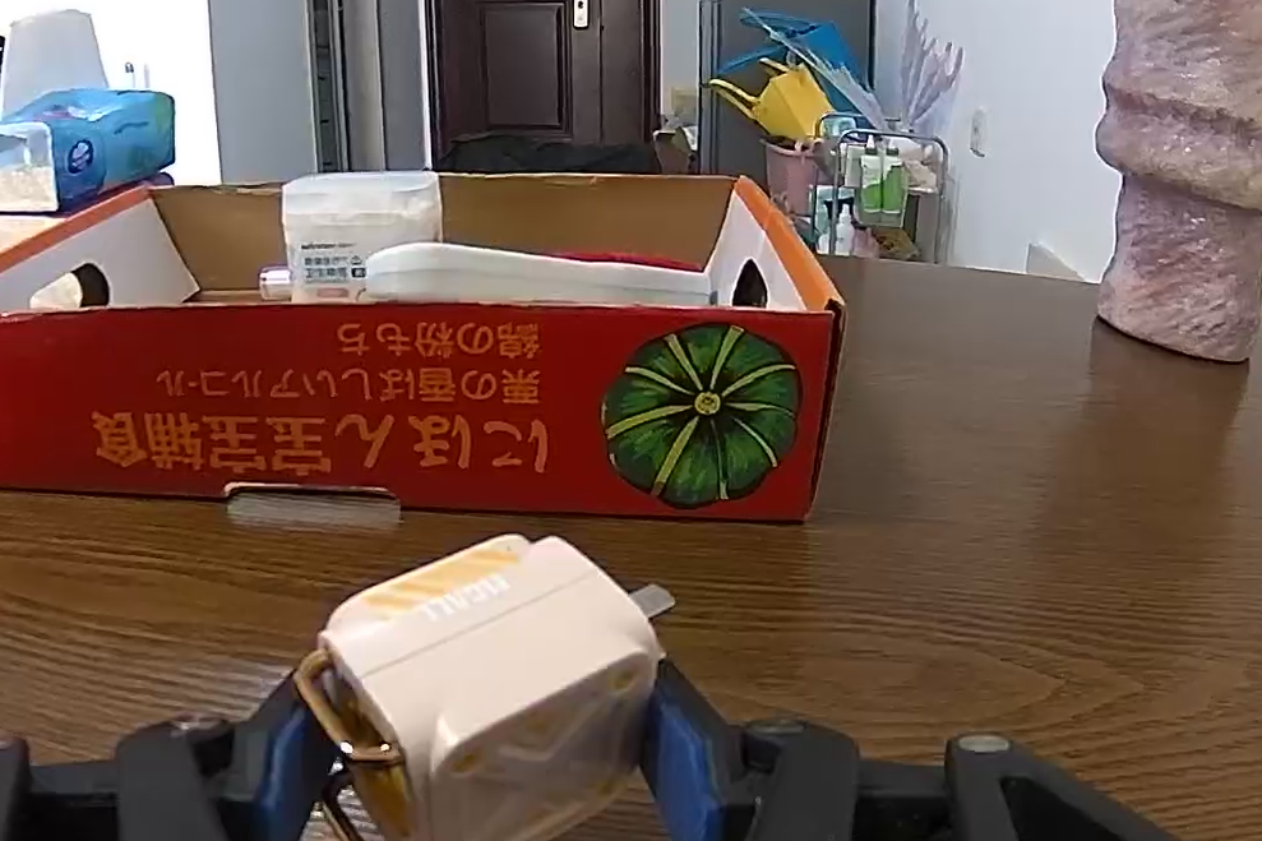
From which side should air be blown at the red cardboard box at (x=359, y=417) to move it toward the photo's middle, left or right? Left
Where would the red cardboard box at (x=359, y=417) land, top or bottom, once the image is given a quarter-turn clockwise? Top
